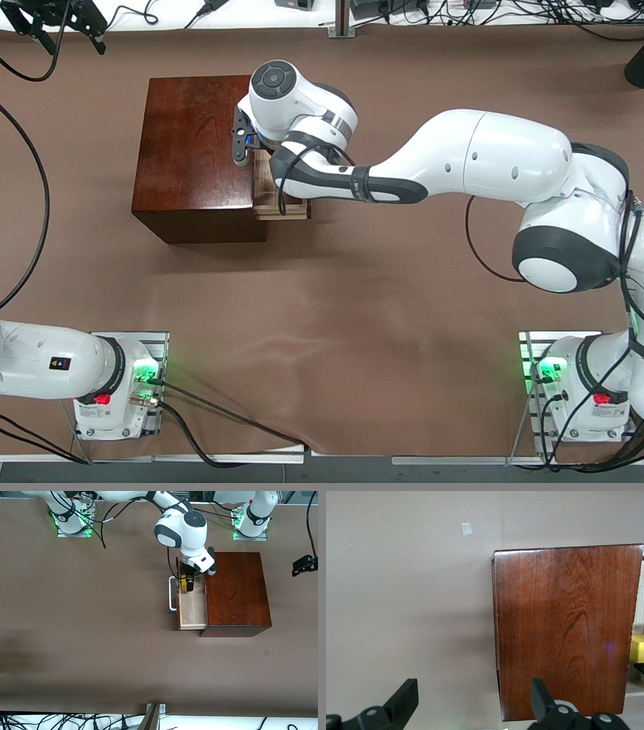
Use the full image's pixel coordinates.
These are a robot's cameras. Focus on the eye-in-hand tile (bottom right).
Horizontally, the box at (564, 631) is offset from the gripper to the right.
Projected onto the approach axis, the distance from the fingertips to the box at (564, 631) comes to 195 mm.
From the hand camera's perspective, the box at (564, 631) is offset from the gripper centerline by 11 mm up.
